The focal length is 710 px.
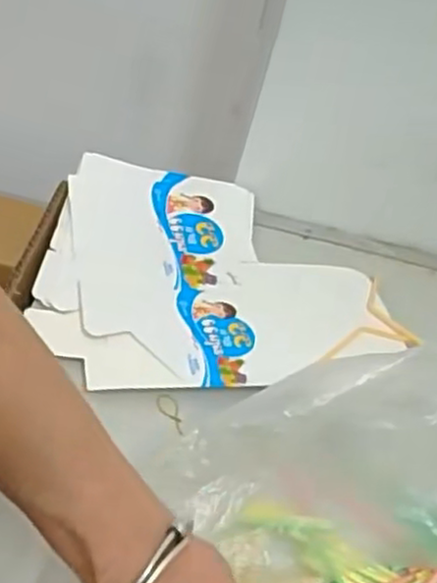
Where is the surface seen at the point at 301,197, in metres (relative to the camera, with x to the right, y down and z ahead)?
(0.108, -0.121, 0.915)

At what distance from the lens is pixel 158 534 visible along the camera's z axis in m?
0.291

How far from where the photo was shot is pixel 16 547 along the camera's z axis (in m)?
0.381

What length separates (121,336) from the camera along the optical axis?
0.504 m

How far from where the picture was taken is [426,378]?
0.368 metres

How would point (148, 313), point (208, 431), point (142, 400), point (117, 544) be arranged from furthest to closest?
point (148, 313)
point (142, 400)
point (208, 431)
point (117, 544)

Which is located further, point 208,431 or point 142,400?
point 142,400

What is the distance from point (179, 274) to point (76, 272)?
0.084 m

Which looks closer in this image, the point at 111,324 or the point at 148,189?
the point at 111,324

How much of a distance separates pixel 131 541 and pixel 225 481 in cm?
8.3

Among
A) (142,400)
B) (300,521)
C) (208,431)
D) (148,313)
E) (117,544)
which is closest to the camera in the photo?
(117,544)

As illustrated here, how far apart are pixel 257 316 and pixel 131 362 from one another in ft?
0.388

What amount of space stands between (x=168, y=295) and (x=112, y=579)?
29.5cm

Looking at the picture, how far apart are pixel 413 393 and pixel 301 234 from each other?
0.345 metres

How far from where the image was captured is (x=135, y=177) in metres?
0.658

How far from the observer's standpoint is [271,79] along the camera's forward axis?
79.0 centimetres

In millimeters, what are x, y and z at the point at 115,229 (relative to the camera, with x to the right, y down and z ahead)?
(-89, -54, 606)

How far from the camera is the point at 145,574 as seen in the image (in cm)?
28.3

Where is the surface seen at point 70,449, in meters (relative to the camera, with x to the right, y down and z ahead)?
(-0.062, 0.066, 0.295)

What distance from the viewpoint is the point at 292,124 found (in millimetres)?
853

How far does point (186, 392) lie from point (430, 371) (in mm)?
180

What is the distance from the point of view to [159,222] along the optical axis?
627 millimetres

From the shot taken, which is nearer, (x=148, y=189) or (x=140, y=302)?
(x=140, y=302)
